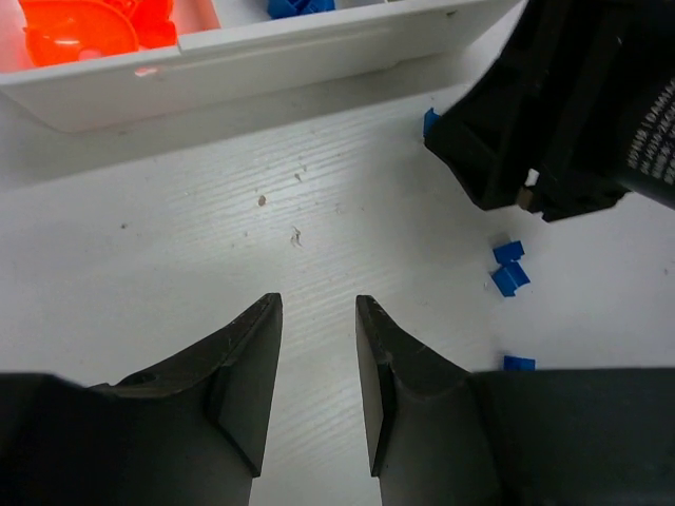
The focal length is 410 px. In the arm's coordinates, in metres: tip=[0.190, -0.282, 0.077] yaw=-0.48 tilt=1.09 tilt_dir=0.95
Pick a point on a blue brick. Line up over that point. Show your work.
Blue brick: at (429, 121)
Spot straight below the gripper: (294, 314)
Offset right in the picture ≈ 0.081 m
Offset up in the picture ≈ 0.118 m
Picture right, in the arm's axes = (cos(yaw), sin(yaw)) = (cos(-0.48), sin(-0.48)) = (0.887, -0.462)
Picture up, in the arm's axes = (-sin(yaw), cos(yaw)) = (0.462, 0.887)
Move = offset right × picture right + offset up × picture up = 0.081 × (0.887, -0.462) + 0.118 × (0.462, 0.887) = (0.126, 0.067) m
New position = tip + move = (0.190, -0.282) + (0.126, 0.067) = (0.316, -0.215) m
Length of the move = √(0.126² + 0.067²) = 0.143 m
Lined up before the move (within 0.02 m)? 0.143 ≥ 0.02, so no
